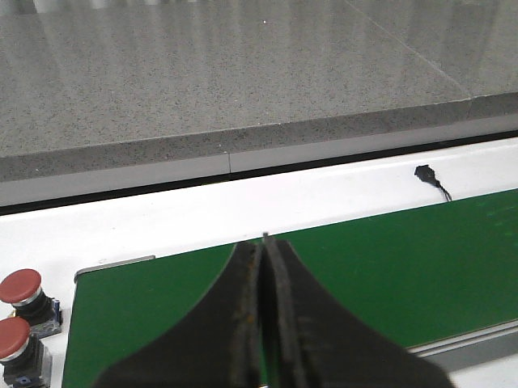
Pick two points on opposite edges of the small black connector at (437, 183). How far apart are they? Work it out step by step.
Actual span ≈ 6.5 cm
Endpoints: (418, 167), (450, 195)
Apparent span = √((450 − 418)² + (195 − 167)²) = 43 px
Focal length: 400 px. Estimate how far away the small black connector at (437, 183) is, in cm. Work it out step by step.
Distance = focal length × actual span ÷ apparent span = 400 × 6.5 ÷ 43 = 60.5 cm
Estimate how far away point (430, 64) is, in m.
0.70
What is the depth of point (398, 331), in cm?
34.6
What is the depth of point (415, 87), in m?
0.64
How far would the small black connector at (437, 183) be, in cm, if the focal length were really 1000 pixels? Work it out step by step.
Distance = focal length × actual span ÷ apparent span = 1000 × 6.5 ÷ 43 = 151.2 cm
